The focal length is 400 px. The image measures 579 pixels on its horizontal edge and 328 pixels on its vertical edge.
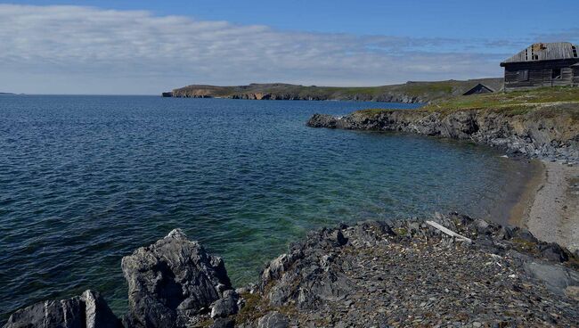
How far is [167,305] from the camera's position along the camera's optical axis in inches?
720

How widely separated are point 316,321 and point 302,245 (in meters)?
8.81

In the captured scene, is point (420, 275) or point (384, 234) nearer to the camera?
point (420, 275)

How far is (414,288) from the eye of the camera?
17.5 meters

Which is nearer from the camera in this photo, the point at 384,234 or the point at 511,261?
the point at 511,261

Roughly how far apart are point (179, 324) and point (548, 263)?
62.5ft

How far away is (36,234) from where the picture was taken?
2808 centimetres

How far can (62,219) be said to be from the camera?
1222 inches

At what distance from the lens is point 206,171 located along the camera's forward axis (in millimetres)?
50281

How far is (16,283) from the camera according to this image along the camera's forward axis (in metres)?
21.8

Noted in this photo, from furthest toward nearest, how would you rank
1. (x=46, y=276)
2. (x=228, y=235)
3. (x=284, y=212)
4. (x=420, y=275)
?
(x=284, y=212), (x=228, y=235), (x=46, y=276), (x=420, y=275)

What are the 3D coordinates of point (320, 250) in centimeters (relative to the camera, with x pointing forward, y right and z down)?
(2267, 176, 496)

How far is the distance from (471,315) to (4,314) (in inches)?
829

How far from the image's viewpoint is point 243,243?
28094 millimetres

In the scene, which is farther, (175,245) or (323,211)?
(323,211)

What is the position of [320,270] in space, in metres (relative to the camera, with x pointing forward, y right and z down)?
(19.73, 1.53, 5.29)

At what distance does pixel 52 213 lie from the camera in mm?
32375

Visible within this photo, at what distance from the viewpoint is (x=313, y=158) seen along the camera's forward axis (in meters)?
62.5

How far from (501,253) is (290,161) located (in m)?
39.0

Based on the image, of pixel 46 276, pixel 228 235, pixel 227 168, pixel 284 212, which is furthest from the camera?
pixel 227 168

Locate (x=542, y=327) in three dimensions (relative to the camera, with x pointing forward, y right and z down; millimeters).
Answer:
(13938, 8868, 5740)

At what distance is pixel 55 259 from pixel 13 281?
270 cm

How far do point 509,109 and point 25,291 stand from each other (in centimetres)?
7918
